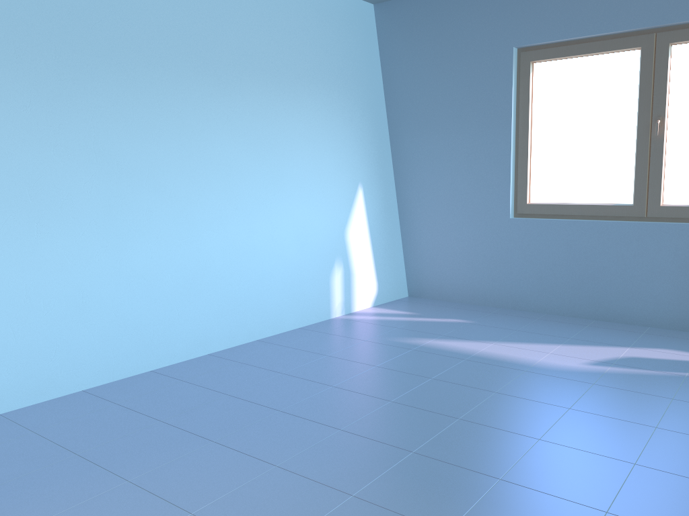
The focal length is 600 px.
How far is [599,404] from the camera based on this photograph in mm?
2743

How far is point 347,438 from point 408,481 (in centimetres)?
41

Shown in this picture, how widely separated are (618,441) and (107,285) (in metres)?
2.50

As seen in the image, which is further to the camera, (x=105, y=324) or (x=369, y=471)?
(x=105, y=324)

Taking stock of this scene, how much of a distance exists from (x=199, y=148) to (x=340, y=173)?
1.34 m

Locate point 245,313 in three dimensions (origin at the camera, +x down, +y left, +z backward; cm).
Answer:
(36, 63, -383)

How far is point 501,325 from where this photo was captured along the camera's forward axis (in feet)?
13.7

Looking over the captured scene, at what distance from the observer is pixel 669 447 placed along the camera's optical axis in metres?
2.31

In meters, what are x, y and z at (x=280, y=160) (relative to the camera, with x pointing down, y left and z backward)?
(-0.66, 0.44, -4.06)

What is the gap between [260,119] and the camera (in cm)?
394

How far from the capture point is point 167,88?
3375 mm

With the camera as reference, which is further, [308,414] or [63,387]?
[63,387]

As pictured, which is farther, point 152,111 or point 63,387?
point 152,111

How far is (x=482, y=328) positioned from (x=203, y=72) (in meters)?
2.46

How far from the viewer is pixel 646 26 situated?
12.6ft

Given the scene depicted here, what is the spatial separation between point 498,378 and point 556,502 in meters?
1.19

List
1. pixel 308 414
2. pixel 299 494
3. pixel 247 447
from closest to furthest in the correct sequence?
1. pixel 299 494
2. pixel 247 447
3. pixel 308 414

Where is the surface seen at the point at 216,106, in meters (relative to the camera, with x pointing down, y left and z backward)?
(-0.93, 0.78, -3.65)

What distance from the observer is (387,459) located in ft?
7.36

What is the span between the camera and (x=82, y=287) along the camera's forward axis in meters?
3.00

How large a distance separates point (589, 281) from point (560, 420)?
1957 millimetres

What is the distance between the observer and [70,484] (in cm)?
211

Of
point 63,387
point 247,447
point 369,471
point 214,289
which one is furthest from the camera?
point 214,289
